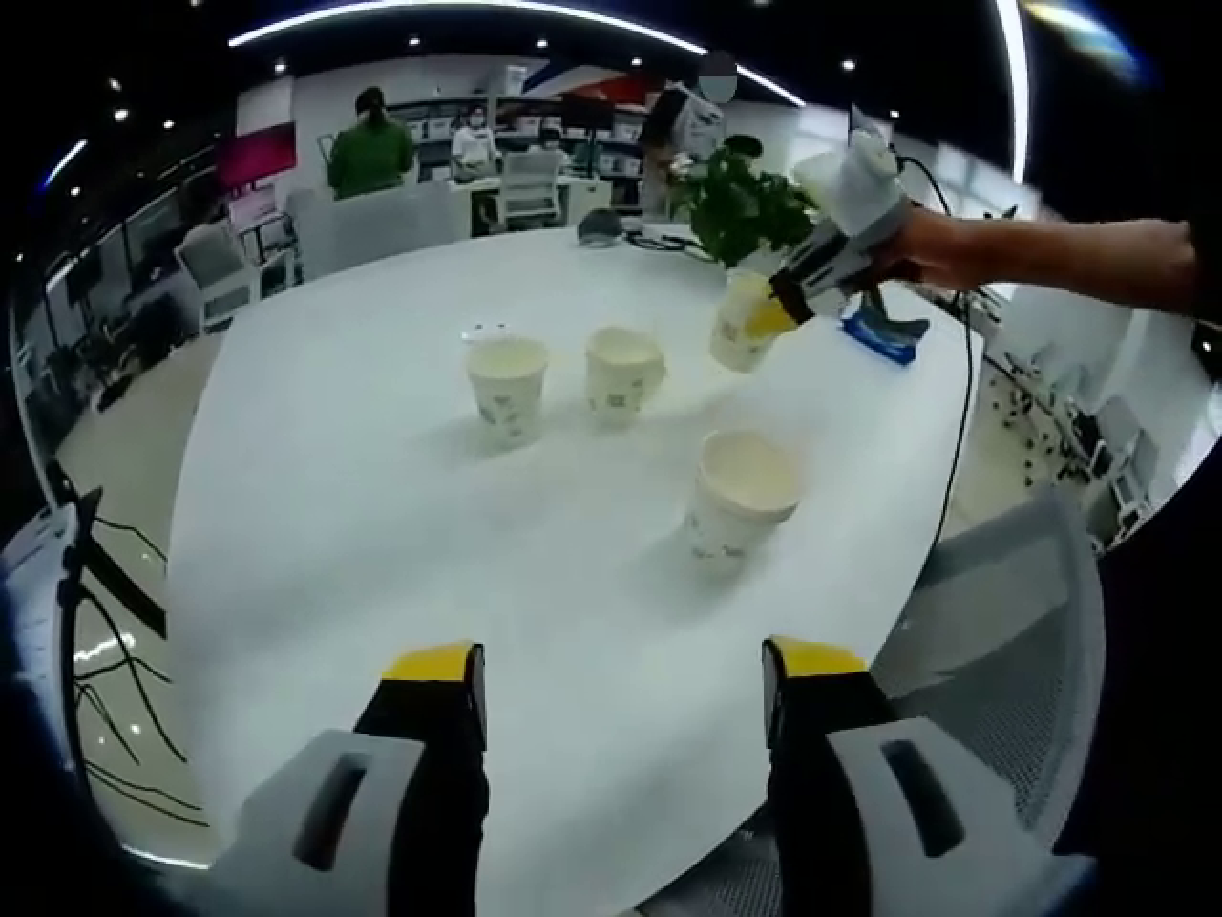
Which is the far one, the cup @ (506, 367) or the green plant @ (745, 211)?
The green plant.
Can you estimate how long the cup @ (506, 367) is? (in millimeters)
104 millimeters.
